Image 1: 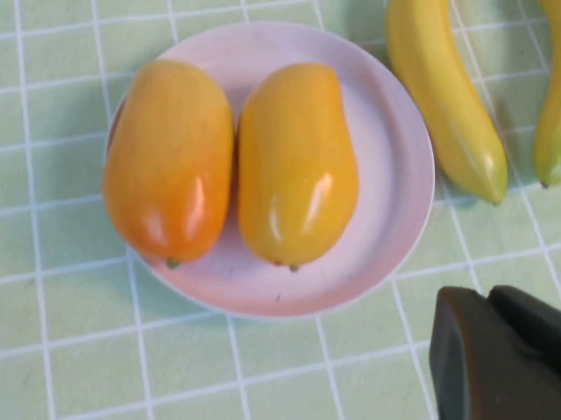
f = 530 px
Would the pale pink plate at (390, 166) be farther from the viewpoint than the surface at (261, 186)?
Yep.
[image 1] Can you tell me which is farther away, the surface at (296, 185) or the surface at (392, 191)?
surface at (392, 191)
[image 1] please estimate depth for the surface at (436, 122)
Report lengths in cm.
31.3
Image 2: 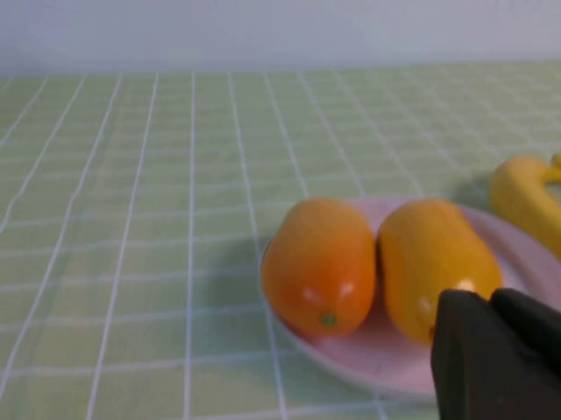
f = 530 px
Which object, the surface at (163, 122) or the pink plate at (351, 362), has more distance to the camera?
surface at (163, 122)
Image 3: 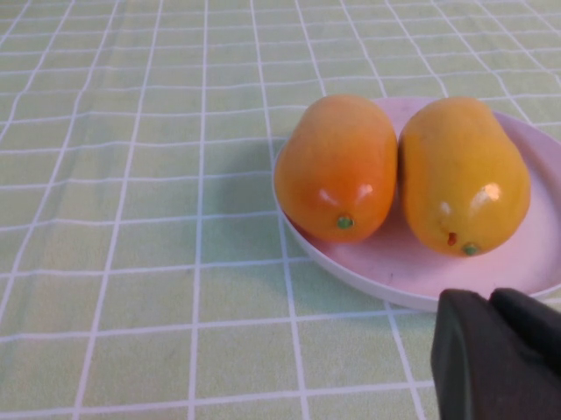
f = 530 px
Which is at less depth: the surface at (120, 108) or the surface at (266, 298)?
surface at (266, 298)
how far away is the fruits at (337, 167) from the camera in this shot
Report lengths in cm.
25.6
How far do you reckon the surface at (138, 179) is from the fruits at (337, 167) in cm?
15.1
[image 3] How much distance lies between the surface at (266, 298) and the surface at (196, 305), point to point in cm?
3.6
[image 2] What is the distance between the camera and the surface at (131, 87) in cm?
68.0
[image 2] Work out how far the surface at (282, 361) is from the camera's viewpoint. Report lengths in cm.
29.4
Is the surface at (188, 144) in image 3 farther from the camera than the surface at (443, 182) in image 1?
Yep.
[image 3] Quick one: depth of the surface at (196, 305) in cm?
27.0
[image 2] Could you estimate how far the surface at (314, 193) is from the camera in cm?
44.6
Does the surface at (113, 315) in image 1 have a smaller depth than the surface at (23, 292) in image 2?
Yep.
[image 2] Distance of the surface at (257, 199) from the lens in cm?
44.2
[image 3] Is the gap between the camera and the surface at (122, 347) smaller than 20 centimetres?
Nope.
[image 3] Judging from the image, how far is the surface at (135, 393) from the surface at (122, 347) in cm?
2.6
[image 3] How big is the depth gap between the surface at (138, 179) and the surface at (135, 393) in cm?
11.2
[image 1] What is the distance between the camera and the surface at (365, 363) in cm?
28.7
